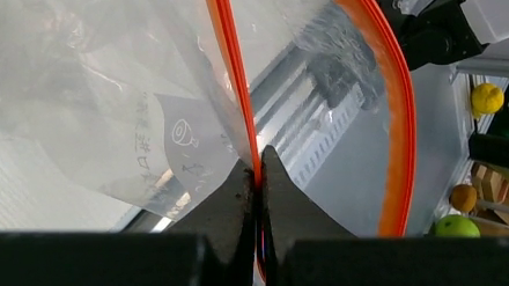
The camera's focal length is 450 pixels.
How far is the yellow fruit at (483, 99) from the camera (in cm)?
90.0
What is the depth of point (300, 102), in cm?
49.5
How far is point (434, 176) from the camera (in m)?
0.853
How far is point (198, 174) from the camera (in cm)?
38.5
